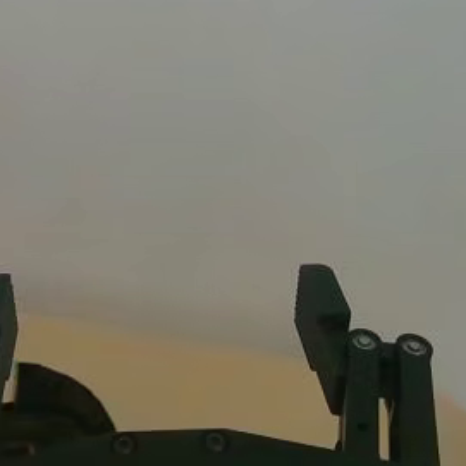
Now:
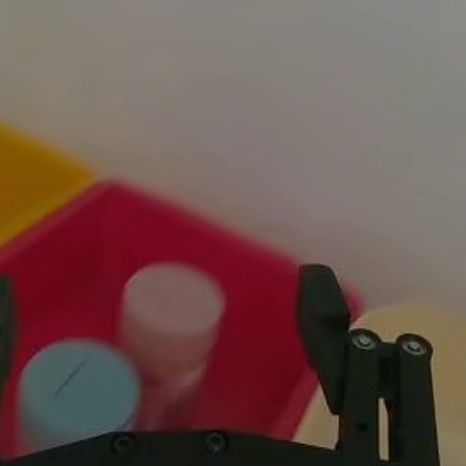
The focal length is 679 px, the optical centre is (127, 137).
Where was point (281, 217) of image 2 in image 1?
out of view
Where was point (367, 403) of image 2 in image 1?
on the gripper
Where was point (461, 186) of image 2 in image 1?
out of view
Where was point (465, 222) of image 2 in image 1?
out of view
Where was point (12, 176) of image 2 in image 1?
out of view
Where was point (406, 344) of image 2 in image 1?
on the gripper
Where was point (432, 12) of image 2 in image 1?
out of view
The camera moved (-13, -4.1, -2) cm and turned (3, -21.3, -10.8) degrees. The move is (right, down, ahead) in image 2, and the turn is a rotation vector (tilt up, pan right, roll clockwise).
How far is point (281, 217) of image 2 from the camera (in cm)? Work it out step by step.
Same point in image 1: out of view, so can't triangulate
Depth by eye ≈ 44.5 cm
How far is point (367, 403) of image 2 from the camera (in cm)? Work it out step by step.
Same point in image 1: it moves with the camera, so can't triangulate
Depth by eye ≈ 13.3 cm
